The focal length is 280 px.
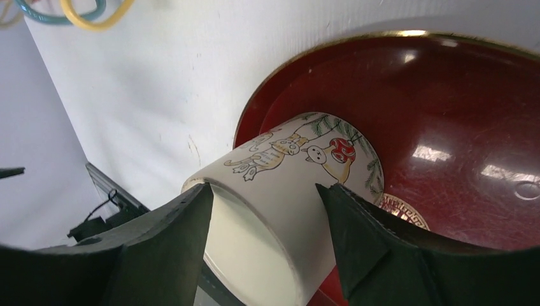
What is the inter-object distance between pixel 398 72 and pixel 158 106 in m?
0.33

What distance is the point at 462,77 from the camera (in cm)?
14.1

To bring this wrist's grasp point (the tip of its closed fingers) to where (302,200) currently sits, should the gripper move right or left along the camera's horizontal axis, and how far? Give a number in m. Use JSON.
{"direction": "right", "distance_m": 0.020}

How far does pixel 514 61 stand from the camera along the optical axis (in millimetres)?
121

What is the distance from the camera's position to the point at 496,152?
14.8 centimetres

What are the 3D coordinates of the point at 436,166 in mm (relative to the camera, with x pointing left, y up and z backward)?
(-109, -8, -172)

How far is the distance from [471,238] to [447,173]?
0.05 meters

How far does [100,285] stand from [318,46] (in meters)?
0.16

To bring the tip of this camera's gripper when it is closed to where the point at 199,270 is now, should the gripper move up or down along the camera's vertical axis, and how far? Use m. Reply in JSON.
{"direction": "down", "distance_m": 0.036}

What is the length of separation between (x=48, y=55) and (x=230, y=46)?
602 mm

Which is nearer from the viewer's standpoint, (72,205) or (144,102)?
(144,102)

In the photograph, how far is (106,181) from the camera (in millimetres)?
786

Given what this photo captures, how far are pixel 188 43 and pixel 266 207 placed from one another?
0.748 feet

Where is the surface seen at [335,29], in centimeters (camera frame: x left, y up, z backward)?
(-4.6, 8.3, -18.2)

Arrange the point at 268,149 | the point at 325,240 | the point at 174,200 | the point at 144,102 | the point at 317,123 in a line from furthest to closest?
the point at 144,102, the point at 317,123, the point at 268,149, the point at 325,240, the point at 174,200

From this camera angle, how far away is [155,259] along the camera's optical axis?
7.8 centimetres

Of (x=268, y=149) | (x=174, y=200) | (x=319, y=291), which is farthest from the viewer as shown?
(x=319, y=291)

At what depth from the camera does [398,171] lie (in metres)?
0.19

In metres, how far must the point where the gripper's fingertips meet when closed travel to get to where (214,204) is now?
0.04

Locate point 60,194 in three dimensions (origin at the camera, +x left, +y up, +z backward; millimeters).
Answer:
(670, -135, -885)

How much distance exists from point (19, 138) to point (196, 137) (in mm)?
720

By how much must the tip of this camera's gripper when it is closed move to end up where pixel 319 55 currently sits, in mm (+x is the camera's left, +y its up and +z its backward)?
(-36, 82, -29)

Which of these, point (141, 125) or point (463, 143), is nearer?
point (463, 143)

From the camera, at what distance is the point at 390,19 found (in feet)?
0.52

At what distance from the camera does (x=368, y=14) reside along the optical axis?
165 millimetres

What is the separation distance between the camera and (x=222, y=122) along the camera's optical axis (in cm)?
30.9

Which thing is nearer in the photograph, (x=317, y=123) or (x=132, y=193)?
(x=317, y=123)
